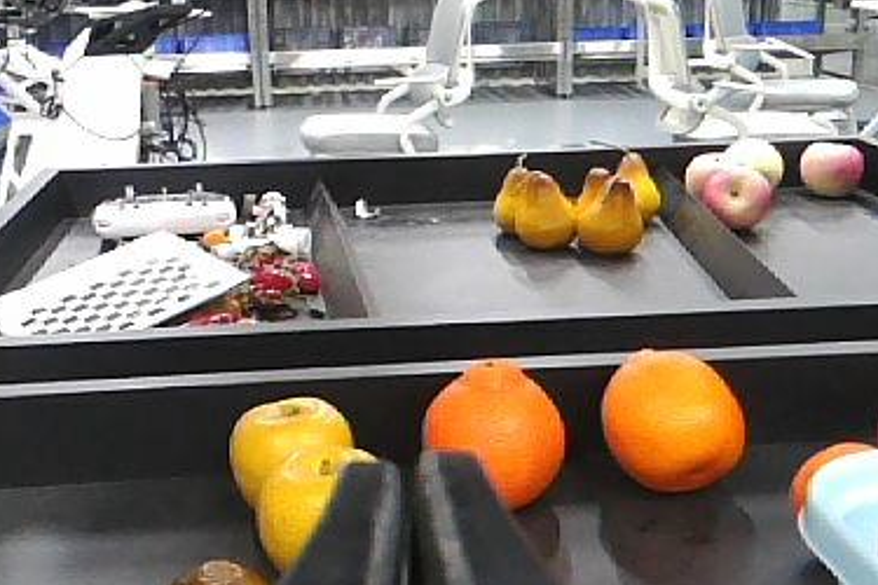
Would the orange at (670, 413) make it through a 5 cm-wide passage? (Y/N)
N

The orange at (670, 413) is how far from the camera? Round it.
The camera is 74 cm from the orange at (670, 413).

